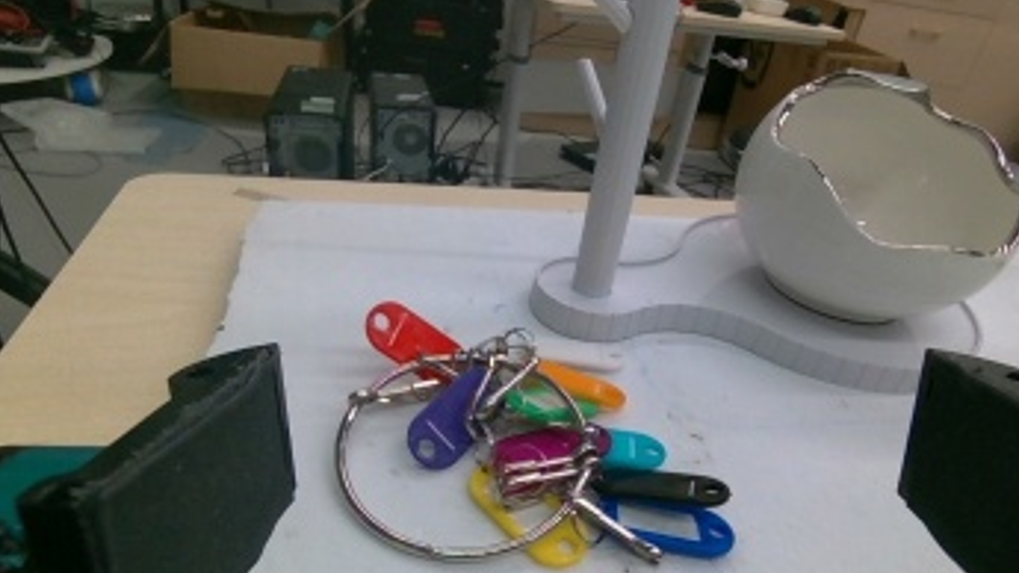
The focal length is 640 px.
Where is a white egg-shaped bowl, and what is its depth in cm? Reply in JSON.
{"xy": [884, 205], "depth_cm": 37.1}
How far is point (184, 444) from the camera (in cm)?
6.3
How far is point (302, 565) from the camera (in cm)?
19.2
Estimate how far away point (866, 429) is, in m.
0.283
